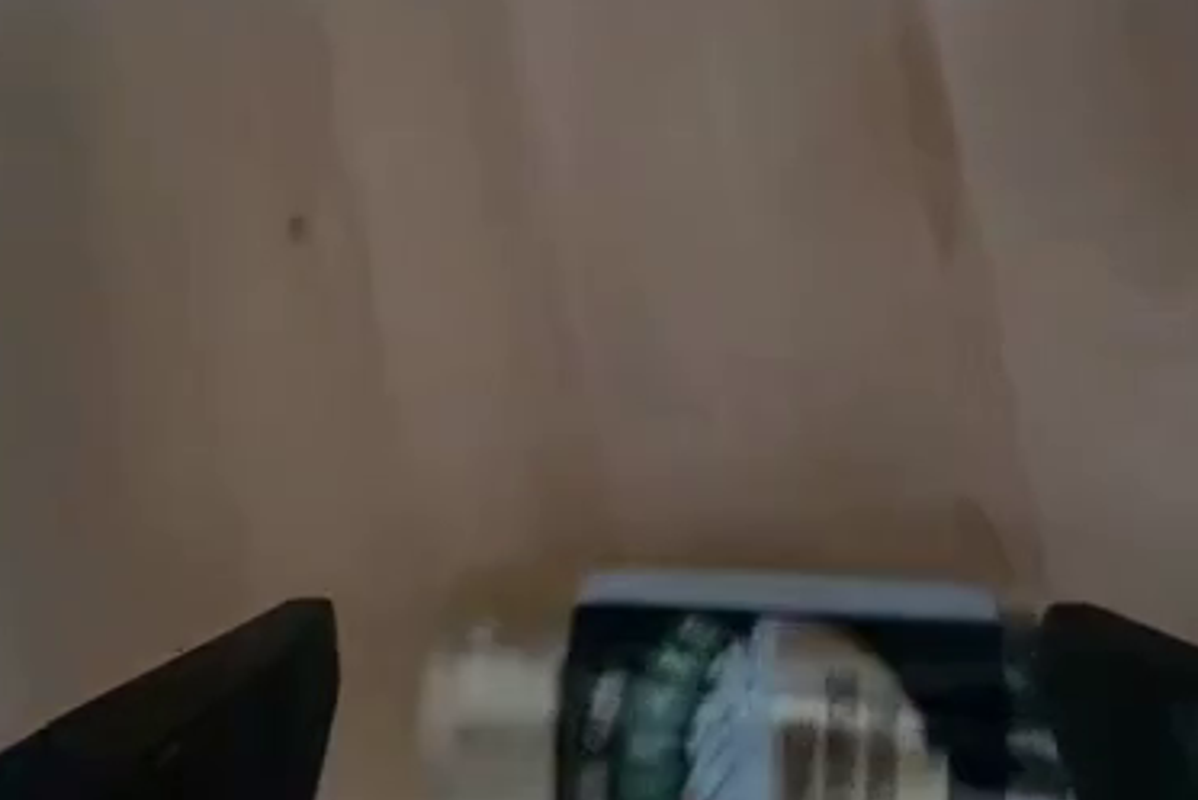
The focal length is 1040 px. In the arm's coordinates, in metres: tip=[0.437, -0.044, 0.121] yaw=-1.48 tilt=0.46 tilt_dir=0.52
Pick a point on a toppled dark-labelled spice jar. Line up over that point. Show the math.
Toppled dark-labelled spice jar: at (762, 746)
Where the gripper would land: (744, 608)
Offset right in the picture ≈ 0.004 m
Offset up in the picture ≈ -0.021 m
Picture right, in the arm's axes = (cos(yaw), sin(yaw)) = (cos(-1.48), sin(-1.48)) = (0.091, -0.996)
Picture up, in the arm's axes = (-sin(yaw), cos(yaw)) = (0.996, 0.091)
Move = offset right × picture right + offset up × picture up = 0.004 × (0.091, -0.996) + (-0.021) × (0.996, 0.091) = (-0.021, -0.006) m
New position = tip + move = (0.437, -0.044) + (-0.021, -0.006) = (0.416, -0.050) m
Length of the move = √((-0.021)² + (-0.006)²) = 0.022 m
Already lined up (within 0.02 m)? 0.022 ≥ 0.02, so no
